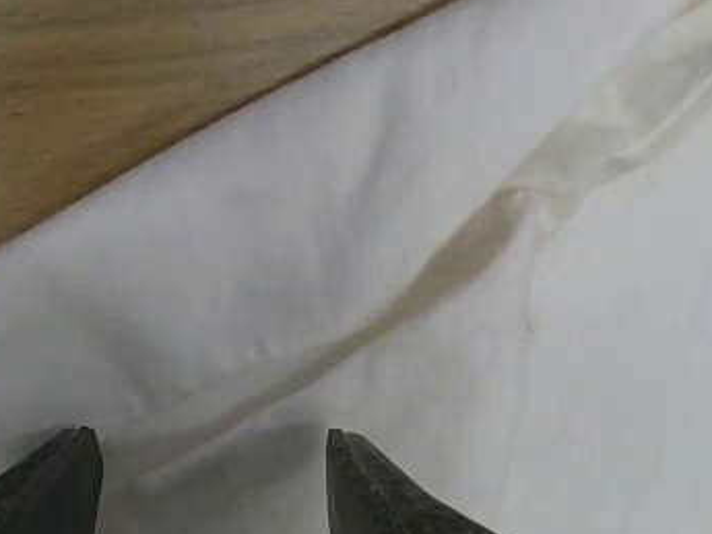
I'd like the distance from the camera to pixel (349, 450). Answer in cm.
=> 13.4 cm
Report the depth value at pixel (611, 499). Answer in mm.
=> 200 mm
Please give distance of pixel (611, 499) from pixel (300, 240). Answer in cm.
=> 10.4 cm
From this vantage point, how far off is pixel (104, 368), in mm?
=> 150 mm
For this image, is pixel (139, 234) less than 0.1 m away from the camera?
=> no
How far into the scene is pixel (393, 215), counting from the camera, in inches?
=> 6.2 in
